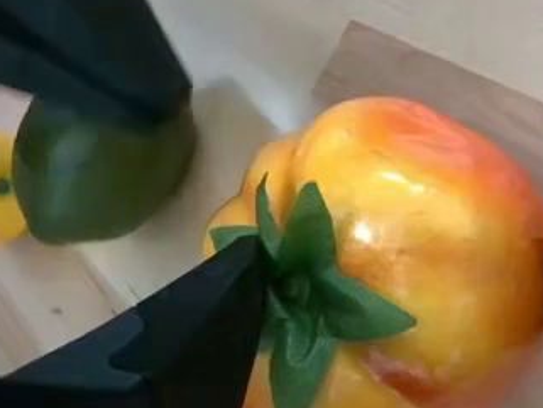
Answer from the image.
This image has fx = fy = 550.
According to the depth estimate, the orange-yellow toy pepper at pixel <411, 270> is 92 millimetres from the camera.
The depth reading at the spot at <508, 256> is 94 millimetres.
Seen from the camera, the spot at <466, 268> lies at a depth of 92 millimetres.
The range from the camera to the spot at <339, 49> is 179 millimetres.
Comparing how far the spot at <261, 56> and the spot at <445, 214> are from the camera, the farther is the spot at <261, 56>.
